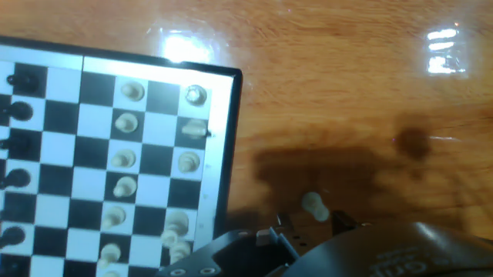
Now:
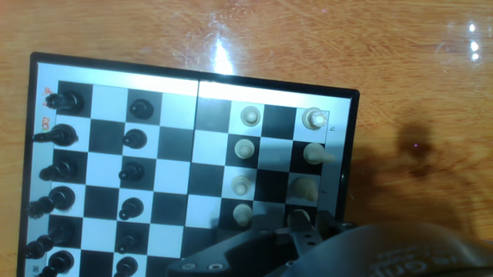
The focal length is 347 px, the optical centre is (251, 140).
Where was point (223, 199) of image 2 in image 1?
[108, 172]
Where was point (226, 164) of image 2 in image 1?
[111, 137]
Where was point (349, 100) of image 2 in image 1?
[231, 79]
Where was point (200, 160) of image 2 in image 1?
[85, 133]
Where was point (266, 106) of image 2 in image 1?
[150, 82]
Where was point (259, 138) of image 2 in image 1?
[143, 112]
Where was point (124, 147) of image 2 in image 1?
[11, 119]
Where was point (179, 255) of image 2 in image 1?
[66, 226]
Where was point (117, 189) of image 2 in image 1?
[5, 160]
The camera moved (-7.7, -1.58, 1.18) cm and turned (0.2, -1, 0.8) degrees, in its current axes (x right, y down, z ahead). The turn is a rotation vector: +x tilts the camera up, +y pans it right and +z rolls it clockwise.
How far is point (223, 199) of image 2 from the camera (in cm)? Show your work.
Same point in image 1: (108, 172)
Lens distortion: small
Without the rotation = (108, 172) rotated by (-0.2, 1, -0.8) degrees = (115, 175)
Shift in x = 115 - 223 = -108 px
Pixels from centre = 115 - 251 = -136 px
Depth = (focal length * move right - pixels from centre * move ahead) / shift = (347 * (-7.7) - (-136) * 1.18) / (-108) = (-2671.9 - (-160.48)) / (-108) = -2511.42 / (-108) = 23.3 cm
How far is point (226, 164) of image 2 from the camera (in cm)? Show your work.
Same point in image 1: (111, 137)
Lens distortion: small
Without the rotation = (111, 137) rotated by (-0.2, 1, -0.8) degrees = (118, 140)
Shift in x = 118 - 226 = -108 px
Pixels from centre = 118 - 251 = -133 px
Depth = (focal length * move right - pixels from centre * move ahead) / shift = (347 * (-7.7) - (-133) * 1.18) / (-108) = (-2671.9 - (-156.94)) / (-108) = -2514.96 / (-108) = 23.3 cm
